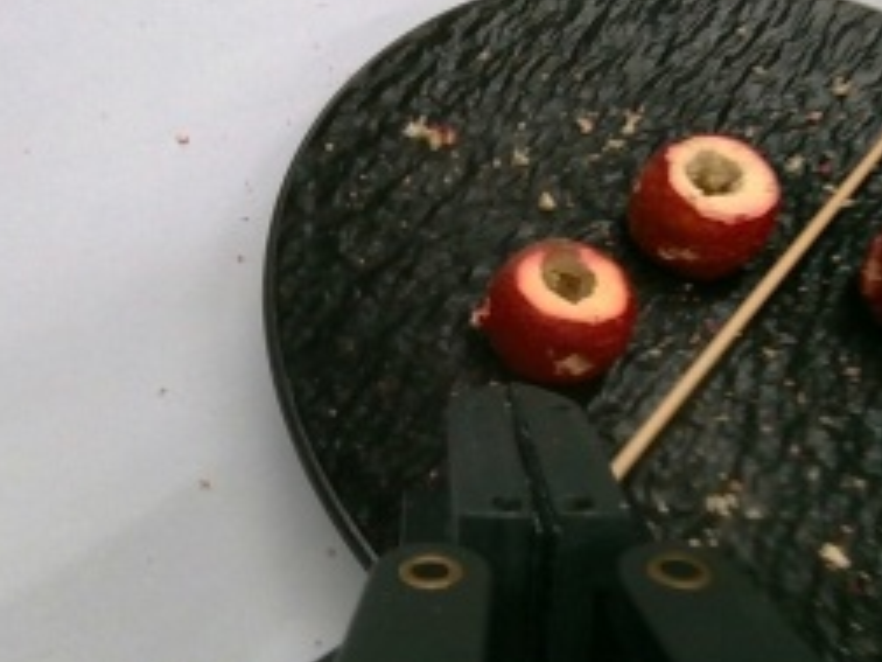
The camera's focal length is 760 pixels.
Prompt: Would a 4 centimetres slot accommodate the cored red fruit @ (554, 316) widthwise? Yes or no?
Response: Yes.

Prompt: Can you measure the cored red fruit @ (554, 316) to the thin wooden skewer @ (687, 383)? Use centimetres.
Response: 3.7 centimetres.

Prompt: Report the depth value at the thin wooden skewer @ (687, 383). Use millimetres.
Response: 158 millimetres.

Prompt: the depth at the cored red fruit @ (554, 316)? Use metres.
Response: 0.140 metres.

